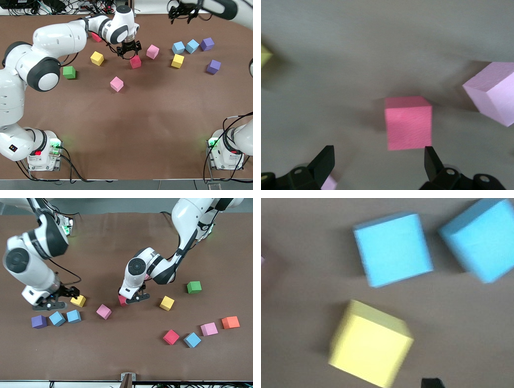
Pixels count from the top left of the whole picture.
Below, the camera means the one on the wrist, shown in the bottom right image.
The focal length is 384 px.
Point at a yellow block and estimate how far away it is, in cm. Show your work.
Pixel: (371, 346)
Opposite edges: (356, 376), (384, 313)
Size in the image = √((384 − 356)² + (376 − 313)²) = 69 px
True size ≈ 7.5 cm
Distance = focal length × true size ÷ size in the image = 384 × 7.5 ÷ 69 = 41.7 cm
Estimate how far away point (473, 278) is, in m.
0.438
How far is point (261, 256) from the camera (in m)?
0.440
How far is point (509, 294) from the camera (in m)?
0.439
